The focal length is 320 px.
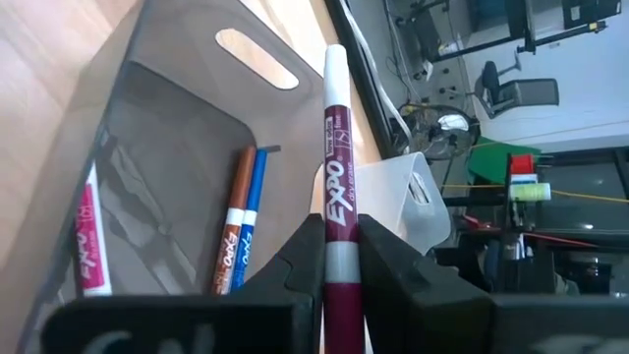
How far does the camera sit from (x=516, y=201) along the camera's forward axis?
217.8 centimetres

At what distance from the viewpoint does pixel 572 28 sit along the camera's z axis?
221.5 centimetres

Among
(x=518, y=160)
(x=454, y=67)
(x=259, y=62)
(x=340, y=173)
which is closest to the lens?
(x=340, y=173)

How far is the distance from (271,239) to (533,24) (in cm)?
290.6

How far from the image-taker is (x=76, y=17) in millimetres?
161

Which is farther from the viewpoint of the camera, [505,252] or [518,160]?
[518,160]

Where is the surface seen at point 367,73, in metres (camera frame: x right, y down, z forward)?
(0.064, -0.125, 0.379)

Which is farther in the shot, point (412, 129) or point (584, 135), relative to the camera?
point (584, 135)

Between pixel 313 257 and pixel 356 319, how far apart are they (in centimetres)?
2.2

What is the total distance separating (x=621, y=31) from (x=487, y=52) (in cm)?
110.5

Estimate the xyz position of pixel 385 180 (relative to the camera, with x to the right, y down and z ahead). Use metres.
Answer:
(0.071, 0.002, 0.312)

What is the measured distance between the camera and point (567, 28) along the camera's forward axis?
2.25 metres

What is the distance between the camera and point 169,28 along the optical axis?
0.16 m

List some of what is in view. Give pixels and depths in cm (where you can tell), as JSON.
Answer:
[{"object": "white band", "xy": [337, 258]}, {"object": "maroon marker", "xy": [334, 187], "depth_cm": 9.8}]

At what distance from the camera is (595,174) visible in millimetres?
3283

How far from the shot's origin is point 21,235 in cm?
13.8

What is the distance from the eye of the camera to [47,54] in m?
0.15

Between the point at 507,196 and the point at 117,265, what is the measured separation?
2.45 m
